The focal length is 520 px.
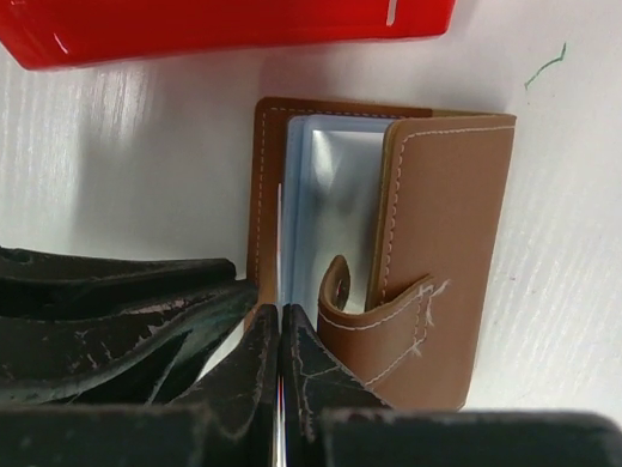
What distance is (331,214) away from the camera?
161 millimetres

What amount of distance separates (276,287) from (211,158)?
0.051 meters

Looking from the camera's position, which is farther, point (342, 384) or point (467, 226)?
point (467, 226)

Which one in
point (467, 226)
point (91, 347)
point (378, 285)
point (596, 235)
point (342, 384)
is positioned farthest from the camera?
point (596, 235)

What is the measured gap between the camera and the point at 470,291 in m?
0.178

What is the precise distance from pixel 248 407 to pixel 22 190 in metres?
0.153

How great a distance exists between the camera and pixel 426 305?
149 mm

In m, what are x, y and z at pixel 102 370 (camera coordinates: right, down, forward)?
(-0.044, 0.029, 0.104)

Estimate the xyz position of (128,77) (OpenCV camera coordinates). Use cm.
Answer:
(-6.2, -5.3, 17.5)

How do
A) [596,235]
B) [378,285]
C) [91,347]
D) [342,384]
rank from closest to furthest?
1. [342,384]
2. [91,347]
3. [378,285]
4. [596,235]

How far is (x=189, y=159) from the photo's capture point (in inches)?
7.13

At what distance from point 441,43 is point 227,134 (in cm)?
7.6

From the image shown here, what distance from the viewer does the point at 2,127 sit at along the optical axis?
18.0 cm

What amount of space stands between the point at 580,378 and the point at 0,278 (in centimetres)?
19.7

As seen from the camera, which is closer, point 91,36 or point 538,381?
point 91,36

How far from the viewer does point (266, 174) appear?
7.07 inches

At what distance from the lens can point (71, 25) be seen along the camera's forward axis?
0.134m

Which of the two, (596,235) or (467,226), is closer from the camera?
(467,226)

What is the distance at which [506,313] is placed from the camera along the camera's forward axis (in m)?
0.192

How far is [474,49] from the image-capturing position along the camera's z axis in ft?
0.557

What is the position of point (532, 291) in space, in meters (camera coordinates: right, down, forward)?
(0.080, 0.021, 0.190)

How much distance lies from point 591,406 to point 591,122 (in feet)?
0.352
